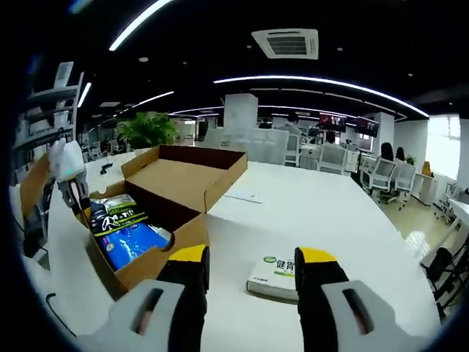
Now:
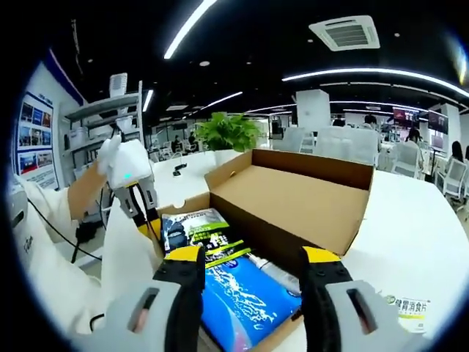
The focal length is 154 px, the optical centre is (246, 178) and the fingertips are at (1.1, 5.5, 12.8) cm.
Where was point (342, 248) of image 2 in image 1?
[206, 208]
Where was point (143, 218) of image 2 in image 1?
[78, 207]
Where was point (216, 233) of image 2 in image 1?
[127, 208]
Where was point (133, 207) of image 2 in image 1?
[71, 197]
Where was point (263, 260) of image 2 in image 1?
[160, 228]
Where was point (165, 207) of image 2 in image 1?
[92, 192]
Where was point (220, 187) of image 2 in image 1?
[133, 176]
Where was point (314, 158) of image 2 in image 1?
[205, 149]
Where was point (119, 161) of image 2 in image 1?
[63, 160]
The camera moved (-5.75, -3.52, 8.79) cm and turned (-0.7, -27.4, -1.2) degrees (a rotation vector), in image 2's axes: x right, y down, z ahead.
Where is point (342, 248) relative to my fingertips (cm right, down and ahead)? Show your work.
In image 1: (206, 208)
Lens distortion: too large to triangulate
Estimated depth ≈ 13.4 cm
Right of the camera ≈ 10.7 cm
Down from the camera ≈ 7.7 cm
Offset = (right, down, depth) − fingertips = (10.7, 7.7, 13.4) − (1.1, 5.5, 12.8) = (9.6, 2.2, 0.6) cm
Between the fingers? no
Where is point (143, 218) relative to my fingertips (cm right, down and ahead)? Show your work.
In image 1: (78, 207)
Lens distortion: too large to triangulate
Estimated depth ≈ 22.9 cm
Right of the camera ≈ -18.7 cm
Down from the camera ≈ 7.1 cm
Offset = (right, down, depth) − fingertips = (-18.7, 7.1, 22.9) − (1.1, 5.5, 12.8) = (-19.8, 1.6, 10.1) cm
Between the fingers? no
